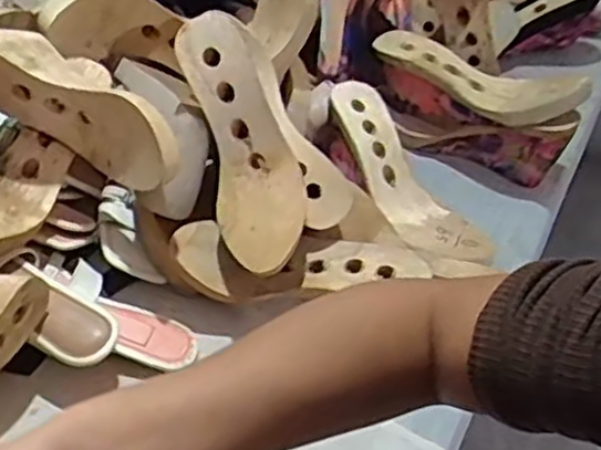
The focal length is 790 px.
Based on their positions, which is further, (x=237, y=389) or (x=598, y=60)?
(x=598, y=60)

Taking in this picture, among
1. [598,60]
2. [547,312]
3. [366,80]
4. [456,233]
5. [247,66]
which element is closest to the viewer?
[547,312]

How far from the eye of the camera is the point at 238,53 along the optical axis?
0.683 metres

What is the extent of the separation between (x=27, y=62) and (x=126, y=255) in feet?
0.638

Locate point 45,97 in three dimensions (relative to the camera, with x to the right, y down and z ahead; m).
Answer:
(-0.222, -0.111, 0.680)

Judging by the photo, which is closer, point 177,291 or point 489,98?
point 177,291

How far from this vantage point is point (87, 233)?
0.731 m

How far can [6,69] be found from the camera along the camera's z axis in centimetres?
66.7

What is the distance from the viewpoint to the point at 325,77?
90.0 centimetres

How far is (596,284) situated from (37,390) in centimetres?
49.4

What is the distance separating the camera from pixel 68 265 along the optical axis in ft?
2.374

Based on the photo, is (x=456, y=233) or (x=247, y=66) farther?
(x=456, y=233)

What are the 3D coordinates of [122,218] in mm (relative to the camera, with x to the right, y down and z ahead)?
(-175, -7, 768)

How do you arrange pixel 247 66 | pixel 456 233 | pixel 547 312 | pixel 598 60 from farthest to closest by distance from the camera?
pixel 598 60 → pixel 456 233 → pixel 247 66 → pixel 547 312

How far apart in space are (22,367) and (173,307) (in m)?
0.142

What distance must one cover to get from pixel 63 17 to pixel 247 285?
30.9 cm

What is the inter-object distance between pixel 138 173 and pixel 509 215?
0.405 metres

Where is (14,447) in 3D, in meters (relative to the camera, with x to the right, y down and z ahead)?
(-0.122, 0.095, 0.332)

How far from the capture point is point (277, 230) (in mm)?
692

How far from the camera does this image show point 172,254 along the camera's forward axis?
2.328 ft

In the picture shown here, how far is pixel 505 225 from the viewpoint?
840 millimetres

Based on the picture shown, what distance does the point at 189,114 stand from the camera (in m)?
0.711

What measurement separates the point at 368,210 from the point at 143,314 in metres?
0.234
